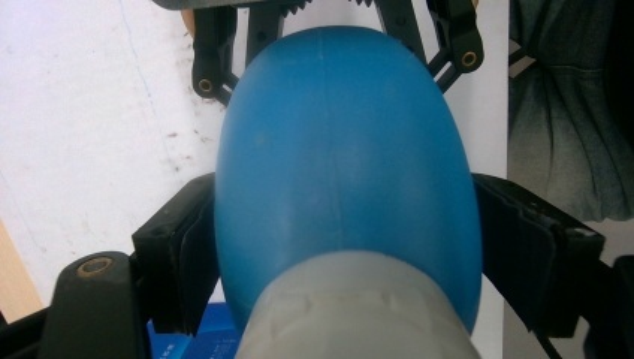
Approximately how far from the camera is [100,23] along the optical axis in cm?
26.9

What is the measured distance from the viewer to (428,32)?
25.2 centimetres

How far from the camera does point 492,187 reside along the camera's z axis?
0.086 metres

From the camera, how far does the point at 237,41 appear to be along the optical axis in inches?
10.32

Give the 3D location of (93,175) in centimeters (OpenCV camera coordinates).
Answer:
(-21.8, -0.4, 31.3)

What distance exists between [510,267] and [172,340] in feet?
1.020

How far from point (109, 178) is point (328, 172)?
12.63 inches

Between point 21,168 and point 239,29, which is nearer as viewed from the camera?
point 239,29

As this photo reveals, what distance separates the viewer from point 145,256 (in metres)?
0.067

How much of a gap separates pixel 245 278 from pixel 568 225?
6.6cm

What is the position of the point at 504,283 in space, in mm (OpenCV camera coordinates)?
(47, 26, 80)

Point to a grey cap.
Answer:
(359,314)

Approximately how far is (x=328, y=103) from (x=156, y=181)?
0.948 ft

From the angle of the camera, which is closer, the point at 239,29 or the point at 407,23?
the point at 407,23

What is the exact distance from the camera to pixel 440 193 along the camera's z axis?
0.067 m

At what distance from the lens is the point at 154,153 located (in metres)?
0.301

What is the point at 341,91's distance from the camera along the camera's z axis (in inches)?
2.68

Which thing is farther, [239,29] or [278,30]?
[239,29]
